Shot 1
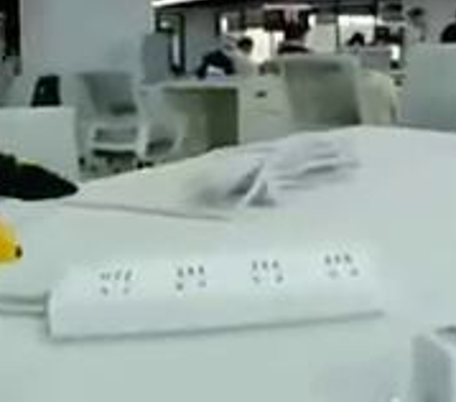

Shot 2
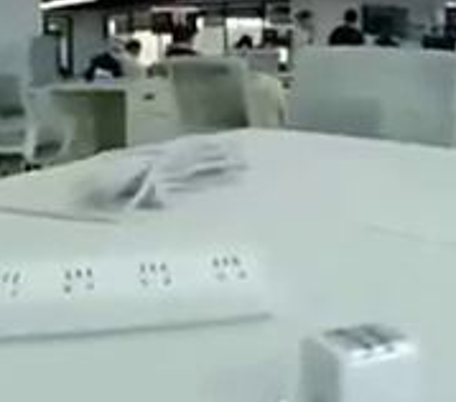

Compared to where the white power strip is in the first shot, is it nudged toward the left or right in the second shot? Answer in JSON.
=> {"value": "left"}
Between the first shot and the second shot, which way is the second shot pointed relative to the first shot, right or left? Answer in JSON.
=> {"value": "right"}
